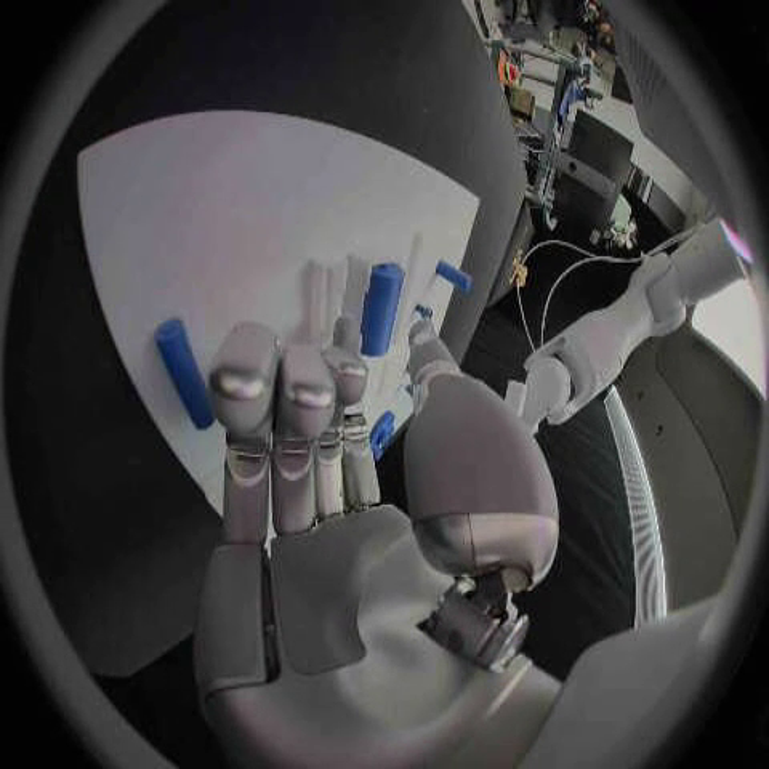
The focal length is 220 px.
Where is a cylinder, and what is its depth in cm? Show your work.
Position in the image: (383, 308)
Edges: (364, 306), (395, 313)
Apparent size = √((395 - 364)² + (313 - 306)²) = 32 px
Real size ≈ 2.4 cm
Depth = focal length · real size / apparent size = 220 · 2.4 / 32 = 16.5 cm
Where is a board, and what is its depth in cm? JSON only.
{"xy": [210, 207], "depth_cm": 6.3}
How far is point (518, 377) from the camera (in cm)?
158.0
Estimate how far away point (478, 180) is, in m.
0.218
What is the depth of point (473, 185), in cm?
21.6
